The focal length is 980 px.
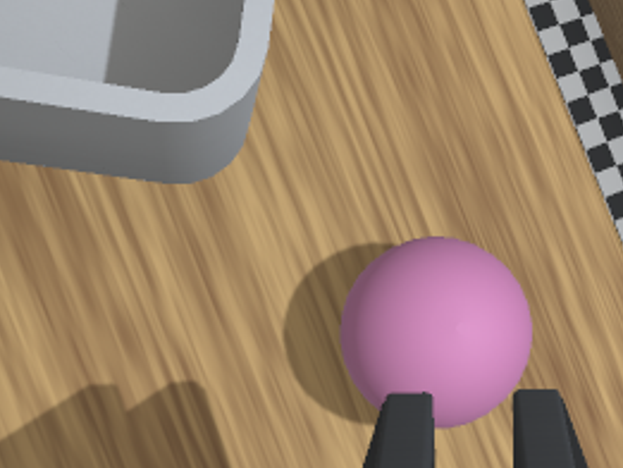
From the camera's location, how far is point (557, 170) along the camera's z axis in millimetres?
233

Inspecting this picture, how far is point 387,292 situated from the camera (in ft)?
0.62

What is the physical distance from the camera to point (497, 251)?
0.749 feet

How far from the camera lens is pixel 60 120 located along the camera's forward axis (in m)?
0.17

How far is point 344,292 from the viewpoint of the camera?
0.22m

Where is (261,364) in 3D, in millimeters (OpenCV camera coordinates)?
(-10, 28, 219)

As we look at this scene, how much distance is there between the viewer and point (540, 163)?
232mm

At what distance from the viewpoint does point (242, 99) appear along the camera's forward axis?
6.64 inches

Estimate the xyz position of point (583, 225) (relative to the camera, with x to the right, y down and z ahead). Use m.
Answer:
(0.066, -0.002, 0.232)

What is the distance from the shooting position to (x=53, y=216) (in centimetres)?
21.8
